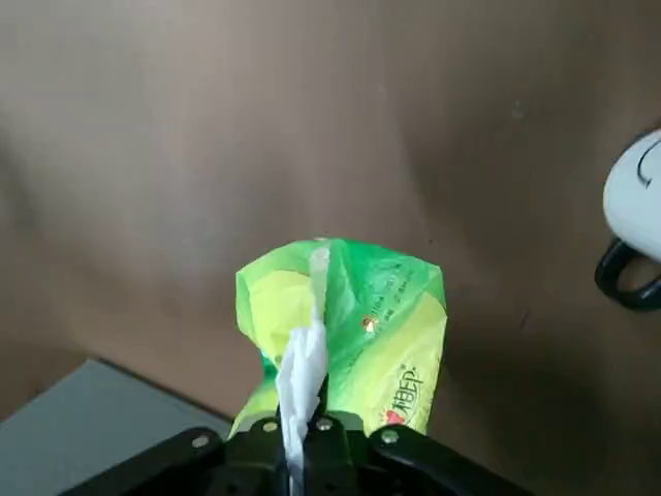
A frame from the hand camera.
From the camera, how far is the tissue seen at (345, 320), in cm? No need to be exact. around 15 centimeters
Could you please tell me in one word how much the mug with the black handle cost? Unknown
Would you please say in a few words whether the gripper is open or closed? Closed, or nearly so
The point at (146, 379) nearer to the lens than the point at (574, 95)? no
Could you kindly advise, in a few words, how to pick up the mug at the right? Grip its black handle securely
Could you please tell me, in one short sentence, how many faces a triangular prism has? A triangular prism has five faces.
